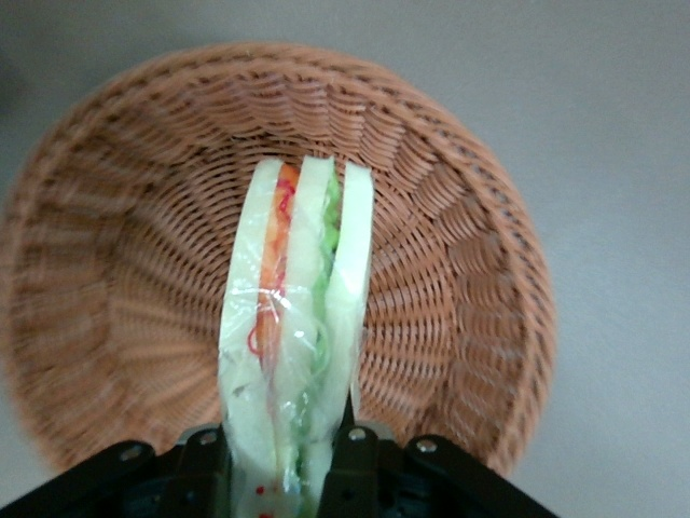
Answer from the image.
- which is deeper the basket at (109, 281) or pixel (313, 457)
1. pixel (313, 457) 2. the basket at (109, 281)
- 2
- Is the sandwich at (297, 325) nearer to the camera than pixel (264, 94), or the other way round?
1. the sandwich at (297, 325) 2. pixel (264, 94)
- 1
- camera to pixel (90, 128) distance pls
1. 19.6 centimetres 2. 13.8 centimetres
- 1
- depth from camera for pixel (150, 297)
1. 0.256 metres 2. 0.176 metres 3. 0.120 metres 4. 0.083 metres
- 1
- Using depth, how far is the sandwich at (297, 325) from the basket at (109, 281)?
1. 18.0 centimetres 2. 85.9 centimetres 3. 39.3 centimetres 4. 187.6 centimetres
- 1
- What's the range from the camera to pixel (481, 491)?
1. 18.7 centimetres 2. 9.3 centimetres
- 2
